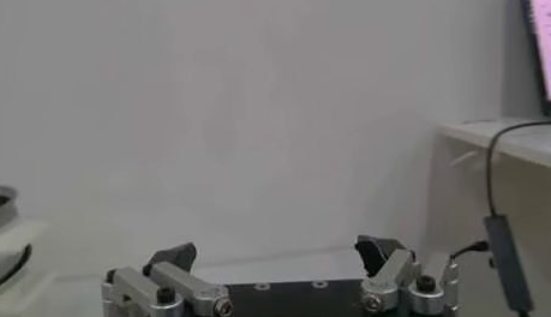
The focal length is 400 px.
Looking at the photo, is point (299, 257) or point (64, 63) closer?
point (64, 63)

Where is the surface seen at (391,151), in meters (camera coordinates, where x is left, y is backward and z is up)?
(-0.200, -0.697, 0.012)

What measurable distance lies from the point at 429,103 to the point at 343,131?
15.3 cm

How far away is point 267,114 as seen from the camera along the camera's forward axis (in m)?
0.65

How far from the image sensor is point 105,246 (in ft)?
2.23

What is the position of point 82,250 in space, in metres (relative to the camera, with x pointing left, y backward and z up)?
(0.336, -0.675, -0.159)

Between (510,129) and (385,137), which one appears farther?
(385,137)

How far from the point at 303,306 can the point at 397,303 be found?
3.6cm

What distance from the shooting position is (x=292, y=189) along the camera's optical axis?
69.1 centimetres

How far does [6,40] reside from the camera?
1.898 ft

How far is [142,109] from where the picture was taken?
2.051ft

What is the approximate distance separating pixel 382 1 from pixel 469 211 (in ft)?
1.32

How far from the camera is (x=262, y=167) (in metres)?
0.67

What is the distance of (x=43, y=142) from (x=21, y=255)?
9.72 inches

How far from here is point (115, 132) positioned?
63.0cm

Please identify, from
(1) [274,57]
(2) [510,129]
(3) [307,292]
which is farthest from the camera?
(1) [274,57]

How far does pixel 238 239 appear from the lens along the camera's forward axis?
2.303 feet

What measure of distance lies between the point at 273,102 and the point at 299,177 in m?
0.14

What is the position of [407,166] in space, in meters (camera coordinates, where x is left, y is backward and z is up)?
(-0.230, -0.707, -0.013)

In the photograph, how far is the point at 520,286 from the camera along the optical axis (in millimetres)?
514

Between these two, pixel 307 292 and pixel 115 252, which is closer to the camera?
pixel 307 292

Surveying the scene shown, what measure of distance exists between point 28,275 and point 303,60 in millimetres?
476

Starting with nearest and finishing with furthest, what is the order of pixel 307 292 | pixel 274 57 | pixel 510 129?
pixel 307 292 < pixel 510 129 < pixel 274 57
